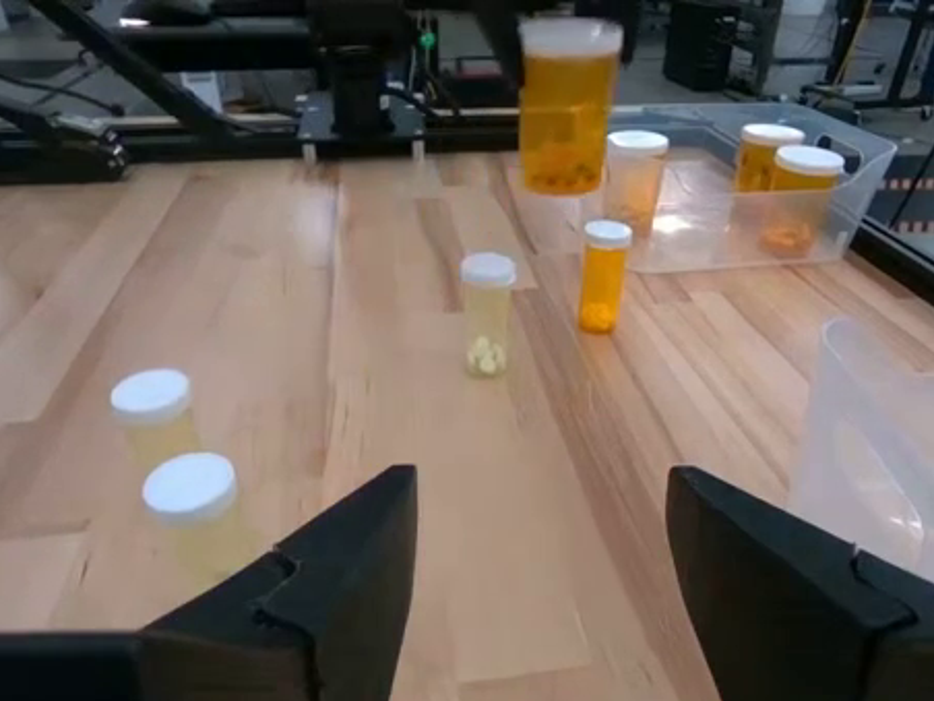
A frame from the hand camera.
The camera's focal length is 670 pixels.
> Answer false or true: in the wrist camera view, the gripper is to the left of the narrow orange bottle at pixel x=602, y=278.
True.
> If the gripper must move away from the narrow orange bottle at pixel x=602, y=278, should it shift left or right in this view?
Left.
